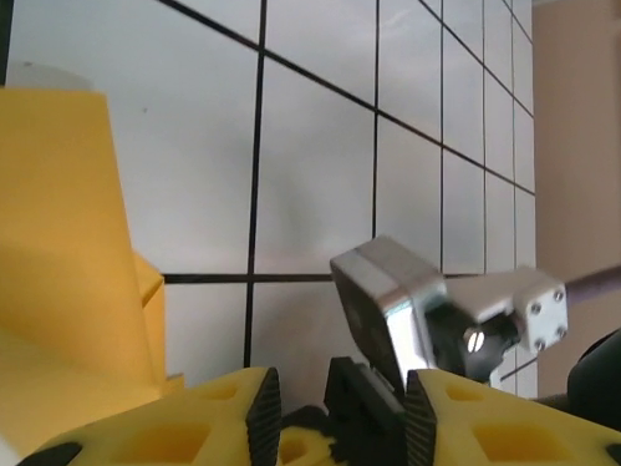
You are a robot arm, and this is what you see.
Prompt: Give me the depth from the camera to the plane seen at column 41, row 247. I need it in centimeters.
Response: 14.0 cm

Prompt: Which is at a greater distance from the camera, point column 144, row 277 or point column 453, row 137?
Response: point column 453, row 137

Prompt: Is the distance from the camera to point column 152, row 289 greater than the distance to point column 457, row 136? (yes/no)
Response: no

